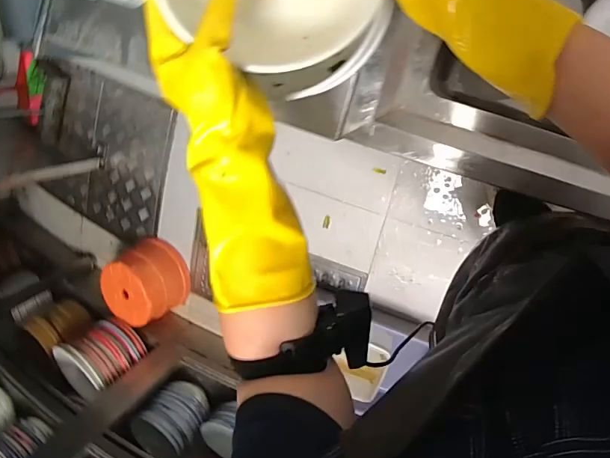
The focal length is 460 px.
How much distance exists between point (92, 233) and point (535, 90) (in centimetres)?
200.3

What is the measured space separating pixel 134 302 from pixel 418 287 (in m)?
0.999

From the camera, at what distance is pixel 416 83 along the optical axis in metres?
0.490

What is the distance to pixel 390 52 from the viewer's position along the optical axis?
1.591ft

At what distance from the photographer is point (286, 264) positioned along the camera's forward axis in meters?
0.349

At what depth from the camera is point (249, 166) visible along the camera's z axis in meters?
0.324

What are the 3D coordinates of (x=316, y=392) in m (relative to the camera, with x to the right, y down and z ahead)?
(0.003, 0.130, 0.352)

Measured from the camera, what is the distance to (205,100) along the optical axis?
310 millimetres

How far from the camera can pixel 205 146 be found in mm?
323

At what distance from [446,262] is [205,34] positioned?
4.104 feet

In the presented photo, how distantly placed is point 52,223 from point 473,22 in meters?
2.165

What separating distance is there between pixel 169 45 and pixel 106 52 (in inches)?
14.89

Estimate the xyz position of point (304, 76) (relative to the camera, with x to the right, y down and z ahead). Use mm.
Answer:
(-3, -143, 422)

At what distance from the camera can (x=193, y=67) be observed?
0.299 meters

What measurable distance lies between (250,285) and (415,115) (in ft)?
0.940

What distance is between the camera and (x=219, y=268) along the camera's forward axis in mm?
339

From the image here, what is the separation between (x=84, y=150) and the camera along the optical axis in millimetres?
1806

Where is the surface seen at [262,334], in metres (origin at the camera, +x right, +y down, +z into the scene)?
(-0.036, 0.082, 0.355)
